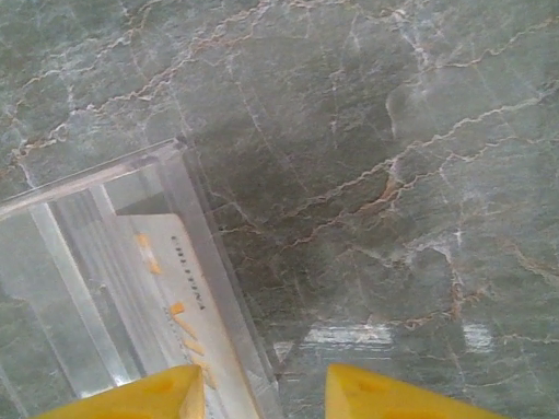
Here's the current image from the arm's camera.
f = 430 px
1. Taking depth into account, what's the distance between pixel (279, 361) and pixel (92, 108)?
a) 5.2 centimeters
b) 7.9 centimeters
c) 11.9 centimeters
c)
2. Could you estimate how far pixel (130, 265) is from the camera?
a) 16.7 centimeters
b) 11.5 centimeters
a)
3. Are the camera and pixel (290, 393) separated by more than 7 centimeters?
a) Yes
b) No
a)
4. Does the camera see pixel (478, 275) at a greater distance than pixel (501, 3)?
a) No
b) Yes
b)
